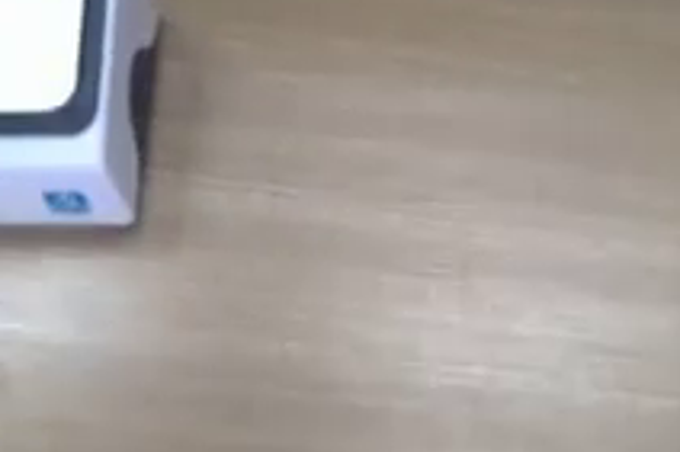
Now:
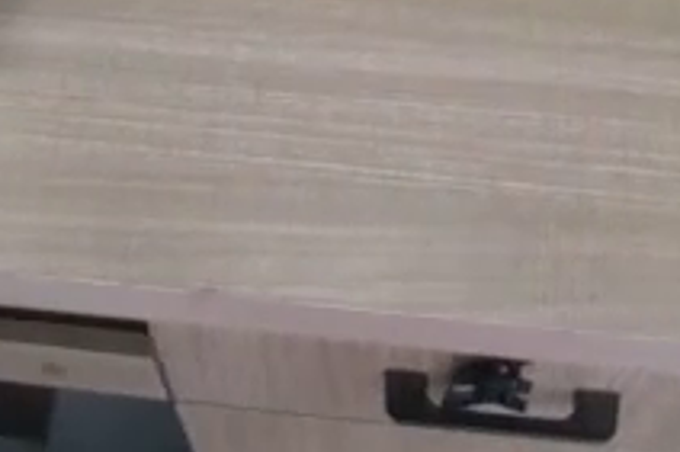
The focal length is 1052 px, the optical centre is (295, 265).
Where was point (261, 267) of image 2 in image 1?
out of view
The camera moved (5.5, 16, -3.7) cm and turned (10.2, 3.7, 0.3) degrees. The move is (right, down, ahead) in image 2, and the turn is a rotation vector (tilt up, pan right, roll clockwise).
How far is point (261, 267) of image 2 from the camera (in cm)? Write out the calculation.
In image 1: out of view, so can't triangulate
Estimated depth ≈ 40.0 cm
